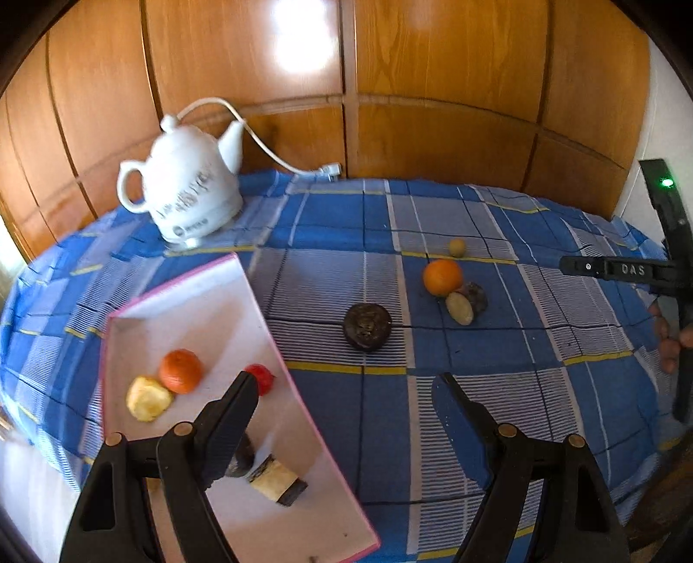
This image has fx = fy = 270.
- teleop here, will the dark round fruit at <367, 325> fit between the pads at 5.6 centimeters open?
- Yes
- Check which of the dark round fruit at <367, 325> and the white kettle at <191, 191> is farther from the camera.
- It's the white kettle.
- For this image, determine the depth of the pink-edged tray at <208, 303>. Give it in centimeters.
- About 26.4 centimeters.
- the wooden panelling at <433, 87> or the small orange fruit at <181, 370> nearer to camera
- The small orange fruit.
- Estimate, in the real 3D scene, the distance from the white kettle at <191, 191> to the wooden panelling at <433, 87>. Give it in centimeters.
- I'd say 42.4 centimeters.
